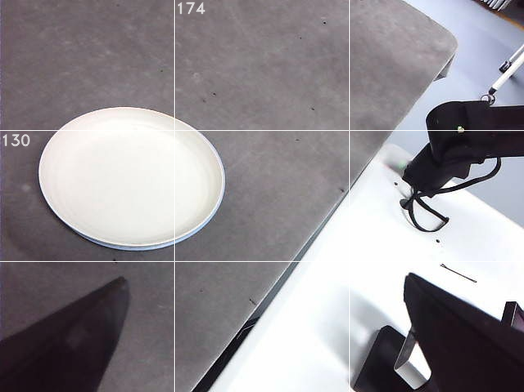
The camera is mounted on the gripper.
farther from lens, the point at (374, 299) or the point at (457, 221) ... point at (457, 221)
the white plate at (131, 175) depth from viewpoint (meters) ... 0.467
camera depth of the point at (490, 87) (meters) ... 2.203
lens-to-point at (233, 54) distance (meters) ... 0.646
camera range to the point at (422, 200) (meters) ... 0.569
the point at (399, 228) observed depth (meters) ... 0.536
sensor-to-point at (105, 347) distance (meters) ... 0.107
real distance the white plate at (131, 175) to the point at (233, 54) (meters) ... 0.304
